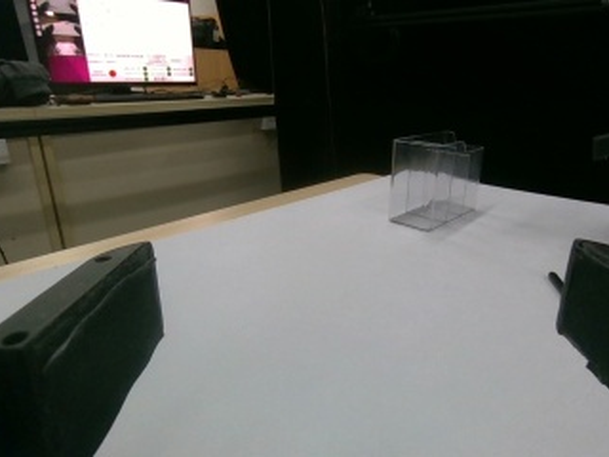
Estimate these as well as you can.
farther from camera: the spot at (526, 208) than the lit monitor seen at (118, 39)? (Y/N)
N
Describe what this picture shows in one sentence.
Two dark gripper fingers frame a white tabletop with a clear plastic holder on it, with a lit screen on a counter in the background.
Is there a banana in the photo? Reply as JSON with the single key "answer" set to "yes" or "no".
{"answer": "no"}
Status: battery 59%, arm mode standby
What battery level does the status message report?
The battery level is 59%.
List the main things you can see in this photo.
Gripper fingers, white-topped table, clear plastic holder, lit screen, counter
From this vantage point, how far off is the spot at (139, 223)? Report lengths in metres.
1.60 meters
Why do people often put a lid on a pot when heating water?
A lid traps heat, so the water boils faster.
